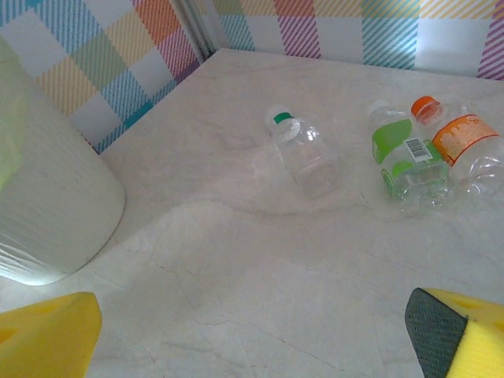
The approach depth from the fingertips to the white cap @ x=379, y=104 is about three hundred forty-seven millimetres.
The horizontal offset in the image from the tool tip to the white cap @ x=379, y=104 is one hundred sixty-nine millimetres to the right.
